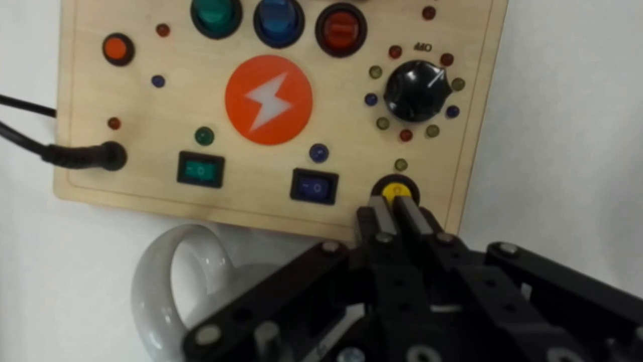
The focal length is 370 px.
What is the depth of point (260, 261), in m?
0.207
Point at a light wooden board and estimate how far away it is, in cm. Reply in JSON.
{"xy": [256, 201], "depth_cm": 17.4}
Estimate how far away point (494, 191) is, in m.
0.198
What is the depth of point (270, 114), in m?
0.167
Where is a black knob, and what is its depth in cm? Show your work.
Location: (416, 91)
Edges: (399, 118), (433, 64)
Apparent size = sqrt((433 - 399)**2 + (118 - 64)**2) = 64 px
True size ~ 2.6 cm
Distance from the camera = focal length * true size / apparent size = 370 * 2.6 / 64 = 15.0 cm
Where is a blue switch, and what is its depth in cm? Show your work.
Location: (314, 187)
Edges: (292, 183), (336, 190)
Apparent size = sqrt((336 - 292)**2 + (190 - 183)**2) = 45 px
True size ~ 2.1 cm
Distance from the camera = focal length * true size / apparent size = 370 * 2.1 / 45 = 17.3 cm
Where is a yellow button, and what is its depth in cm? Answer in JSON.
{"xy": [396, 189], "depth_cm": 17.0}
